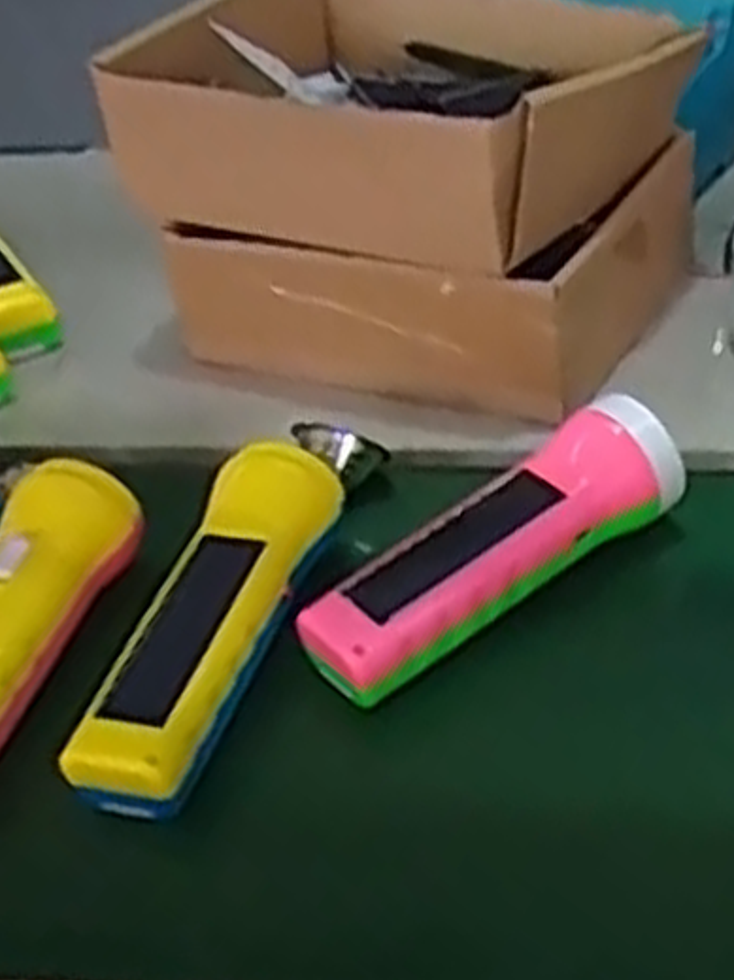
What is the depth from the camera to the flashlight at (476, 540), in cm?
56.2
